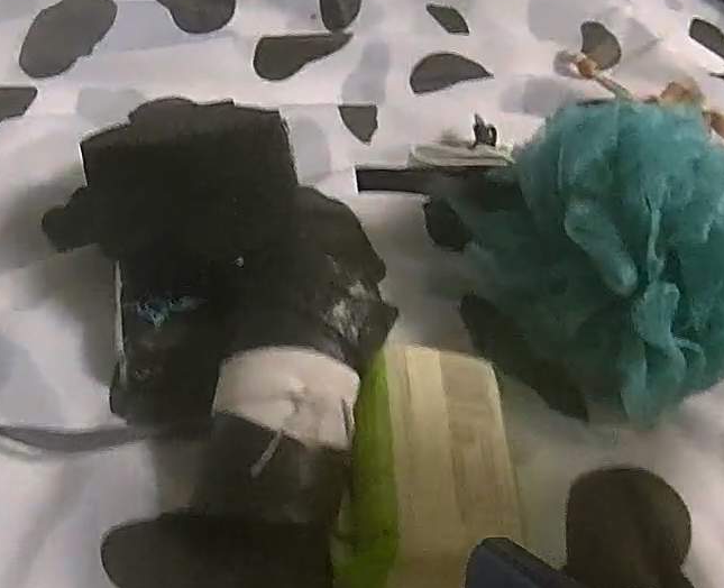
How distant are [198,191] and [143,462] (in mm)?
92

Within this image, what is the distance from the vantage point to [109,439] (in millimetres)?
259

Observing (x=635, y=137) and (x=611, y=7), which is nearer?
(x=635, y=137)

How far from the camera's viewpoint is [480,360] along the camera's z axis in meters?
0.294

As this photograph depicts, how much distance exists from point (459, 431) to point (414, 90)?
239 mm

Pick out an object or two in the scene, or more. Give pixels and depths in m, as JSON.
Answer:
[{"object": "green wipes pack", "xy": [417, 492], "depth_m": 0.248}]

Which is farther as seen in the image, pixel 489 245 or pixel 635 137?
pixel 489 245

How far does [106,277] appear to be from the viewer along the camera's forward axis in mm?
312

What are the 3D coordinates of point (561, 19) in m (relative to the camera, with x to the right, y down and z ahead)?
(0.132, -0.174, 0.503)

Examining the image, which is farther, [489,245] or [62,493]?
[489,245]

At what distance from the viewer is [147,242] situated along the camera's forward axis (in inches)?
10.89

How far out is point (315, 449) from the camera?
0.778 ft

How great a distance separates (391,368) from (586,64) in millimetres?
281

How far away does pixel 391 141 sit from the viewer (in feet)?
1.352

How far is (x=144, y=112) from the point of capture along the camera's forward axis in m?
0.399

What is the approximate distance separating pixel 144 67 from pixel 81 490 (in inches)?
10.38

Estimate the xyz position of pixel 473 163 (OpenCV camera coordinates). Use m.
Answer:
(0.052, -0.060, 0.378)

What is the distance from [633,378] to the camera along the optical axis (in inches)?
10.85
